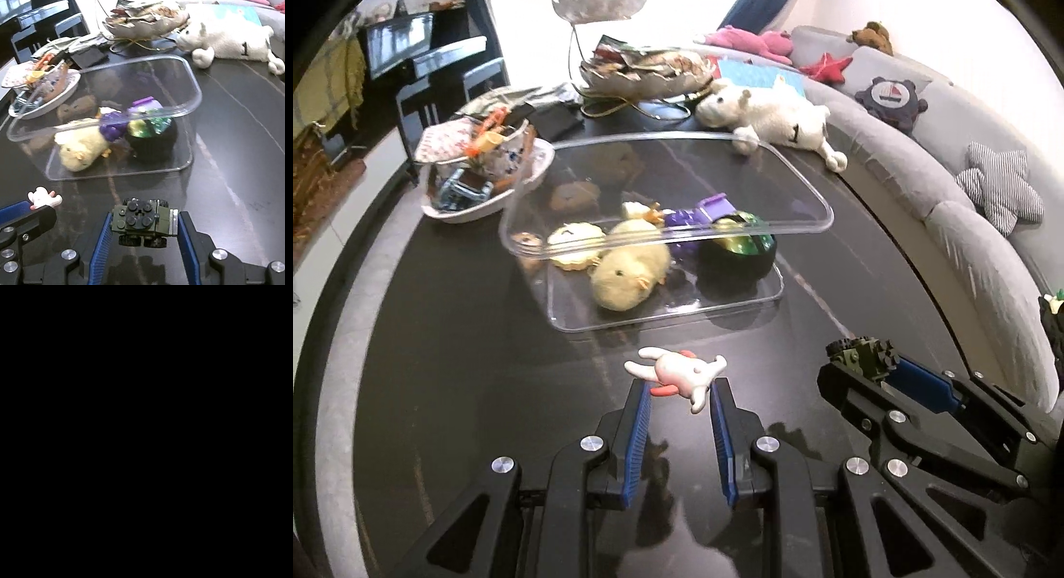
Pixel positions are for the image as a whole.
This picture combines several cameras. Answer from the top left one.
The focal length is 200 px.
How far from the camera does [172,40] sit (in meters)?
0.621

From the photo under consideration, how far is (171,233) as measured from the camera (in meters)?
0.099

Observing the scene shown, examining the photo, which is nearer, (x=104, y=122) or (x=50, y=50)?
(x=104, y=122)

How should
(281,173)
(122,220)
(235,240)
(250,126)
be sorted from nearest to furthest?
(122,220)
(235,240)
(281,173)
(250,126)

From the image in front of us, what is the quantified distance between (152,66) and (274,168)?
229 millimetres

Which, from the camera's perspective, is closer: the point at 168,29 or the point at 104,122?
the point at 104,122

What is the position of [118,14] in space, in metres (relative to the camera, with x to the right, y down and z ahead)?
(-0.082, -0.441, 0.577)

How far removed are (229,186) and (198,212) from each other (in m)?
0.052

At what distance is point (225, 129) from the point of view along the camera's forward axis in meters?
0.285

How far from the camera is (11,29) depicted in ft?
3.995

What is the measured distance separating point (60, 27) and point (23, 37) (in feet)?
1.424

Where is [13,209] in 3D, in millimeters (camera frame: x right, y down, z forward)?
(-105, 52, 131)

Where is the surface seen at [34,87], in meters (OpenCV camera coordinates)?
(-0.248, -0.132, 0.405)

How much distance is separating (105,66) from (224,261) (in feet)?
0.978

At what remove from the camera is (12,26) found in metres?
1.197

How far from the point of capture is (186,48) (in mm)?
490

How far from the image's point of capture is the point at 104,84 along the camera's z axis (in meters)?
0.317

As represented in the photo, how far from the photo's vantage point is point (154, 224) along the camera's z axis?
96mm

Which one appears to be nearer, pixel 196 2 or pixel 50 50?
pixel 50 50

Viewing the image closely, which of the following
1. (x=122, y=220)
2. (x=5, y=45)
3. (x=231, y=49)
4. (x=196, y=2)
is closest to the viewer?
(x=122, y=220)

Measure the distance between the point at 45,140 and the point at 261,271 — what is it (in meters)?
0.240

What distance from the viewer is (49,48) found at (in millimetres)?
514

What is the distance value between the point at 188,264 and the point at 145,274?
0.389ft
